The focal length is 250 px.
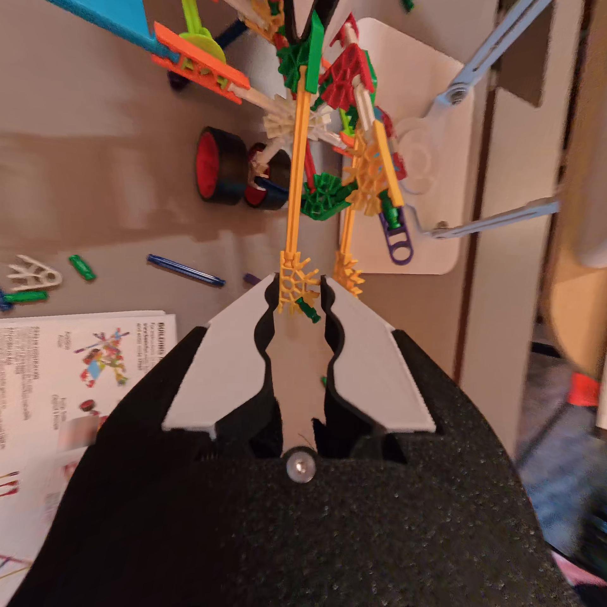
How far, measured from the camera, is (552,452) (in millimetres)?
2302

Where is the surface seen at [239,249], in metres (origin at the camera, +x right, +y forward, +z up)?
(-0.053, 0.209, 0.044)

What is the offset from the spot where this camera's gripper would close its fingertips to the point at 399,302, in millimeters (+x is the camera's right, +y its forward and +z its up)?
(108, 134, -14)

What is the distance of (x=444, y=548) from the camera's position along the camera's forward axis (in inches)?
1.63

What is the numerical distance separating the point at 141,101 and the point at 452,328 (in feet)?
1.248

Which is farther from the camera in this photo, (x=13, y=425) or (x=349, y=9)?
(x=13, y=425)

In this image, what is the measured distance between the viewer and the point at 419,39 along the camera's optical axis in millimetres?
255

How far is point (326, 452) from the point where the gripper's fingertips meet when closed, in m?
0.201

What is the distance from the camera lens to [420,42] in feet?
0.830

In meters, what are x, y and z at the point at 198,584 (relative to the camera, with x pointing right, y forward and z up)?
(-0.016, 0.038, -0.042)

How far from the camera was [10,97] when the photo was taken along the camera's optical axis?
0.147 metres

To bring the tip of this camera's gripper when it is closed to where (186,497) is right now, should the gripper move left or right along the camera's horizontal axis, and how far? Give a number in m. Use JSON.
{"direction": "left", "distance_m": 0.022}

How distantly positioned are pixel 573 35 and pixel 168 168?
1.884 feet

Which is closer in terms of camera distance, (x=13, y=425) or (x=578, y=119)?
(x=578, y=119)

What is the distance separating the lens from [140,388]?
7.1 cm

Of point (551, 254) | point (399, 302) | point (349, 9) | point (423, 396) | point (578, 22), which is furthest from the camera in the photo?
point (578, 22)

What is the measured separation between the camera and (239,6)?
0.369 feet

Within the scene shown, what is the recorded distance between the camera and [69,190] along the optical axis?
16.2 centimetres

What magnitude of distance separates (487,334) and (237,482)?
1.360ft

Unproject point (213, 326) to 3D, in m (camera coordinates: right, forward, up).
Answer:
(-0.033, 0.094, -0.008)

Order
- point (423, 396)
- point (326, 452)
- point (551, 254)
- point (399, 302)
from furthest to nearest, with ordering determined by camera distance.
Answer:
point (399, 302), point (326, 452), point (551, 254), point (423, 396)

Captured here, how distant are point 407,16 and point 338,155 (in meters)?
0.157

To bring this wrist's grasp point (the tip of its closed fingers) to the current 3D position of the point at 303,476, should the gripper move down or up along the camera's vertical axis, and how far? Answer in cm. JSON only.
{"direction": "down", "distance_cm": 5.0}

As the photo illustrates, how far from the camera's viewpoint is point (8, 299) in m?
0.153

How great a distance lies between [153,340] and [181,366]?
0.125m

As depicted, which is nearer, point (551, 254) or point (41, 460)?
point (551, 254)

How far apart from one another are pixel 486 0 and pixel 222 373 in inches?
18.60
